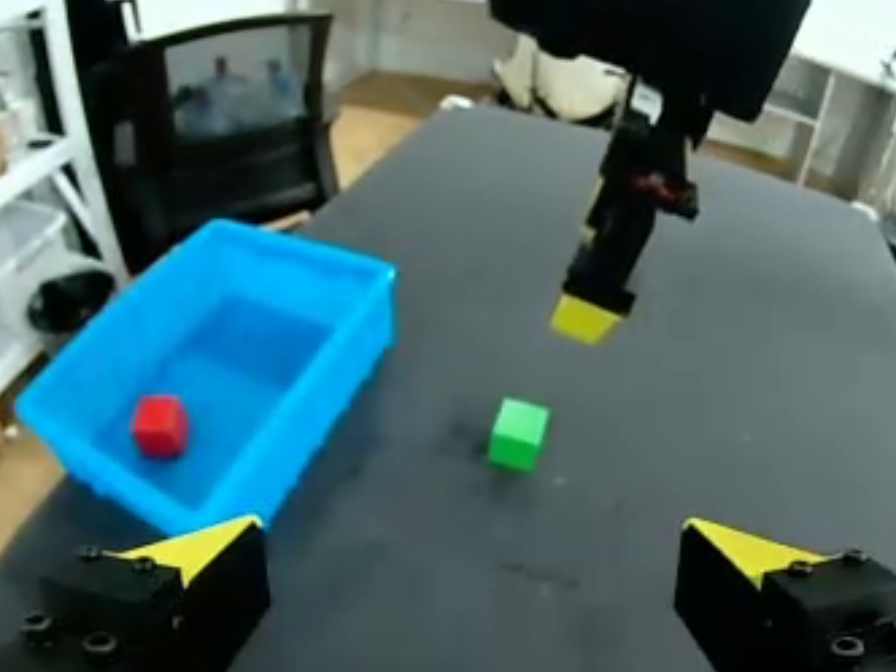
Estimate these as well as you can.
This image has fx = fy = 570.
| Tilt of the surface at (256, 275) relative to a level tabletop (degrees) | 90 |
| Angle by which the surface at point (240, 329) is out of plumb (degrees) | 88 |
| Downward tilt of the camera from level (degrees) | 42 |
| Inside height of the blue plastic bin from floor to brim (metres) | 0.068 |
